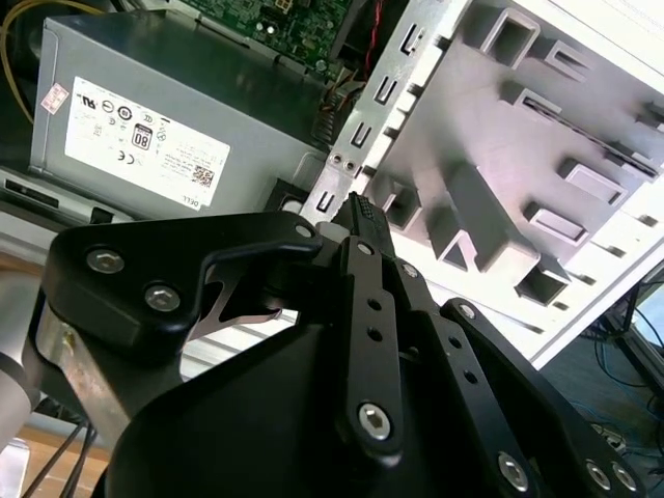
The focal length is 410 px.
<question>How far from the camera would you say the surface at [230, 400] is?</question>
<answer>0.066 metres.</answer>
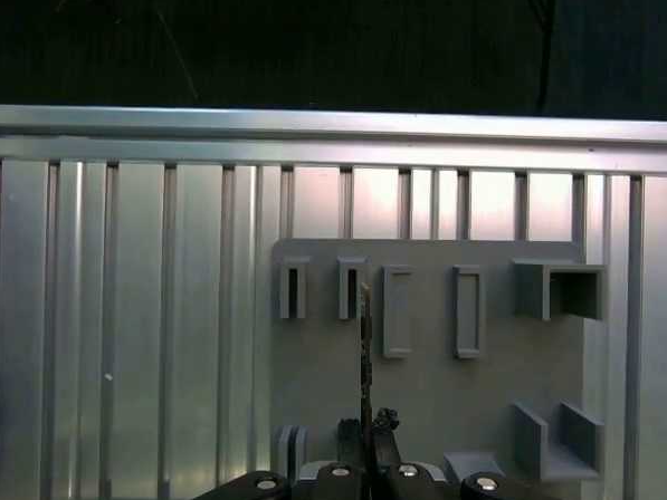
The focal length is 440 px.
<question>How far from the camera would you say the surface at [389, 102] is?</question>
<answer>1.073 metres.</answer>
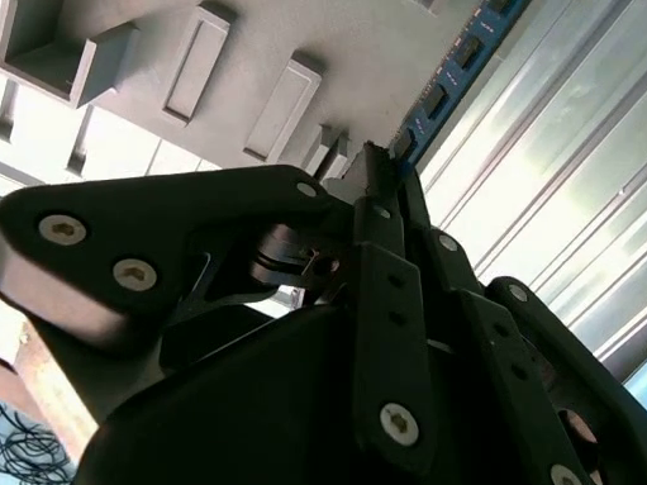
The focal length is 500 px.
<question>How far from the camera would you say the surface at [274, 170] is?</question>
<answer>0.118 metres.</answer>
